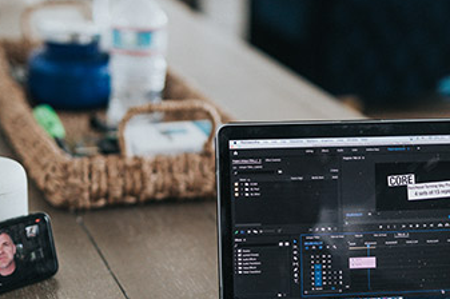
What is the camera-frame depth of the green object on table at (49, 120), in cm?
154.2
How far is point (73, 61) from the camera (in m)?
1.716
